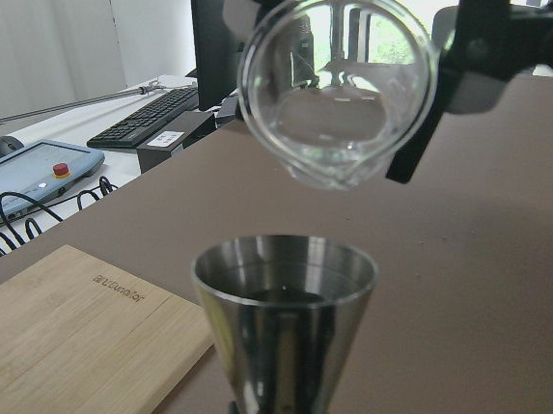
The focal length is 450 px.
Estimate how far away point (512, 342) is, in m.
0.39
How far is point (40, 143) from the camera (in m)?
1.08
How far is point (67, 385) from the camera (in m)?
0.36
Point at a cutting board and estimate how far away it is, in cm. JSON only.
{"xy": [75, 336], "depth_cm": 40.9}
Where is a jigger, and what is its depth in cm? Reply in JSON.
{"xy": [266, 346], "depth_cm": 10.1}
